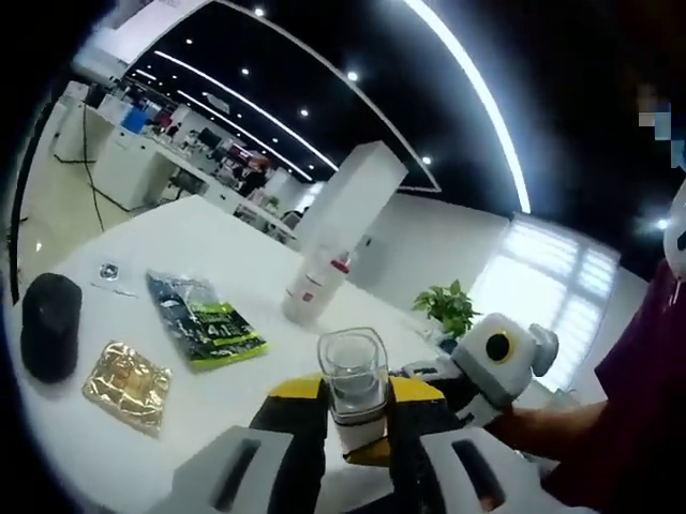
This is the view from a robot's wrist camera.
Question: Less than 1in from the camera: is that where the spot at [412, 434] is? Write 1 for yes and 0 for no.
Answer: 0

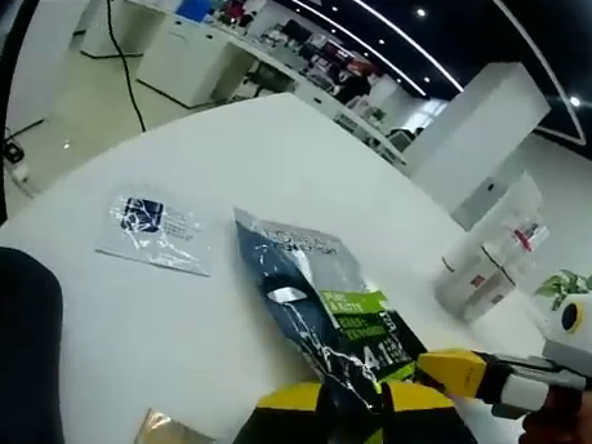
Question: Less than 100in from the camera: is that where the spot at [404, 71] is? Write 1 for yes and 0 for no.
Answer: 0

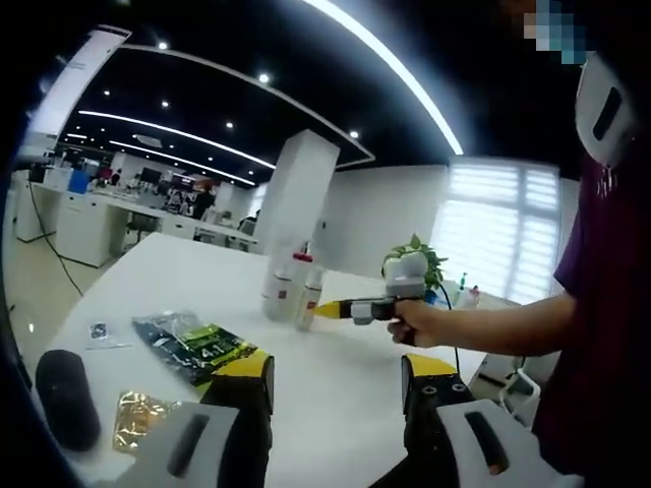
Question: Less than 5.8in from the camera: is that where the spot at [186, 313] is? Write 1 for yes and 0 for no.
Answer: 0

